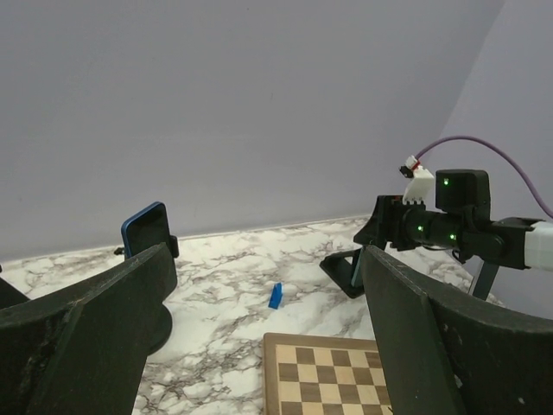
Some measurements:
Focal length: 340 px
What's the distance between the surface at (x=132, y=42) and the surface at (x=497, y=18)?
~80.5 centimeters.

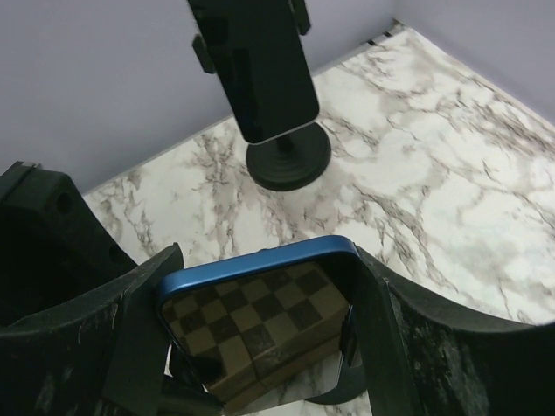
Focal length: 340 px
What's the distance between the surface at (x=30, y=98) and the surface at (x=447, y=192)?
~51.3 centimeters.

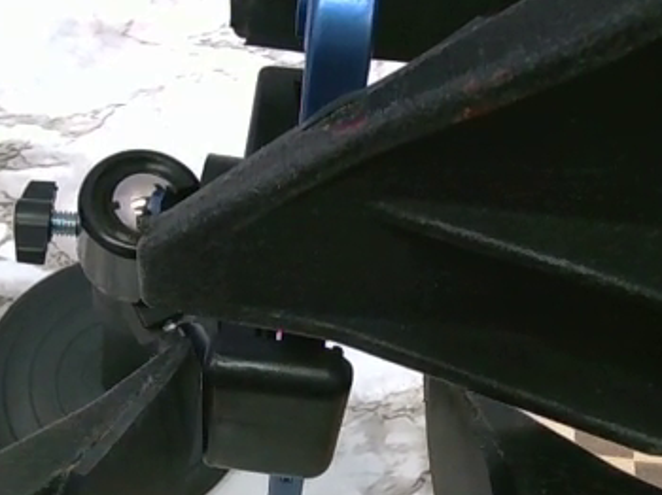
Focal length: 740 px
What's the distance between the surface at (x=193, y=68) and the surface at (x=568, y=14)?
~32.9 centimeters.

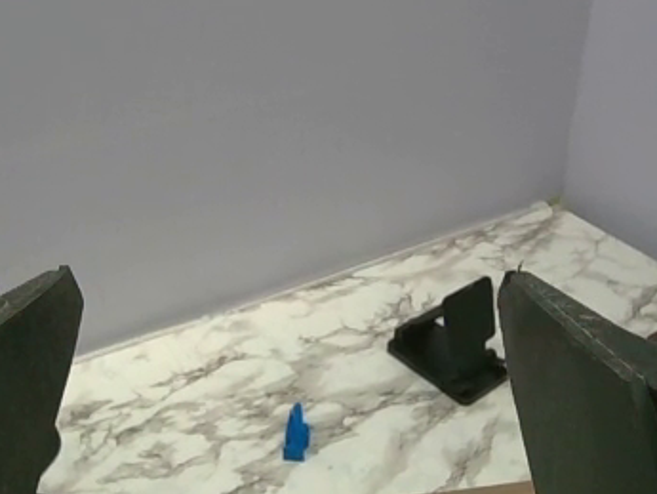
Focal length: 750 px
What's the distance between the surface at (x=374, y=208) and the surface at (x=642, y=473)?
~83.7 centimeters.

